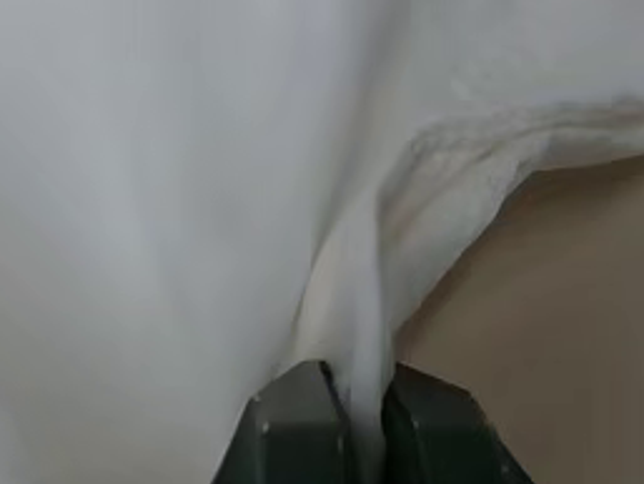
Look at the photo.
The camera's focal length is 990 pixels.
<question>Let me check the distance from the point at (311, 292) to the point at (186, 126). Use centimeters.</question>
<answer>Roughly 2.6 centimeters.</answer>
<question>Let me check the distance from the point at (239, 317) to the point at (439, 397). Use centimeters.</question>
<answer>Roughly 2.6 centimeters.</answer>
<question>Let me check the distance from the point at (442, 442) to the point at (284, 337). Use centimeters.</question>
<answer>Roughly 2.8 centimeters.</answer>
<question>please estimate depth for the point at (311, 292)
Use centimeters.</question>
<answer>Depth: 9.8 centimeters.</answer>
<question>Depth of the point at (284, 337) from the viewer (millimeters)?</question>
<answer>Approximately 97 millimeters.</answer>
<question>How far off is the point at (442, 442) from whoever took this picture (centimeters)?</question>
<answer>The point at (442, 442) sits about 7.3 centimeters away.</answer>
